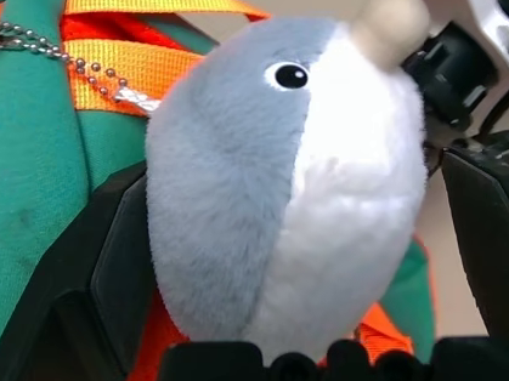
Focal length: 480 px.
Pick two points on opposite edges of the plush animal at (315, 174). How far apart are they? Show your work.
Actual size ≈ 5.7 cm
Opposite edges: (148, 171), (426, 177)
Size in pixels = √((426 − 148)² + (177 − 171)²) = 278 px
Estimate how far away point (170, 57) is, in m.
0.141
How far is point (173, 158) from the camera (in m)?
0.096
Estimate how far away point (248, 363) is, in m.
0.064
